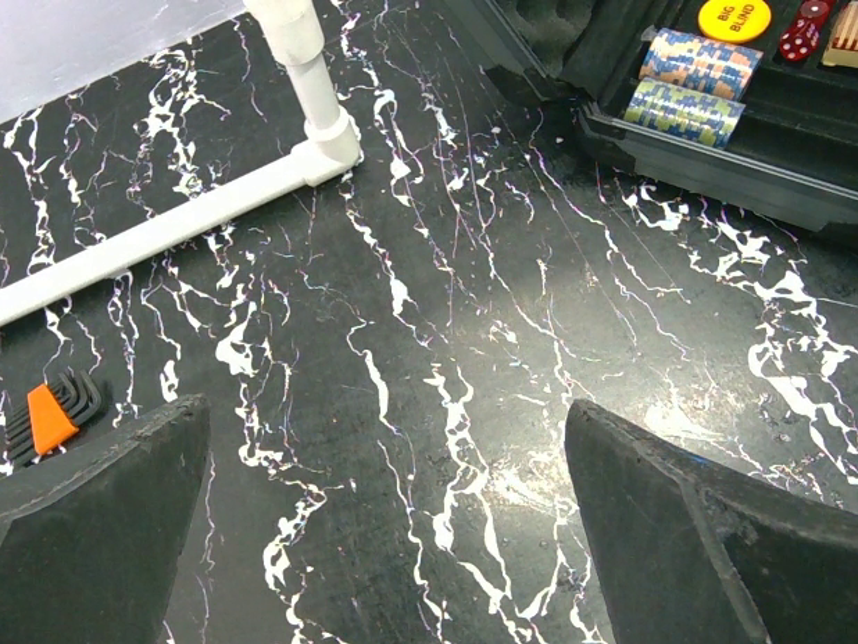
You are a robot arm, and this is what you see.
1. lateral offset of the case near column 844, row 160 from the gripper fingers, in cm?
28.9 cm to the right
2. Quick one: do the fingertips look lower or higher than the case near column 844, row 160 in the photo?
lower
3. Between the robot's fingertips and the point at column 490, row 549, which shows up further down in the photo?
the point at column 490, row 549
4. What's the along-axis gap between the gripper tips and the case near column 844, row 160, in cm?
24.7 cm
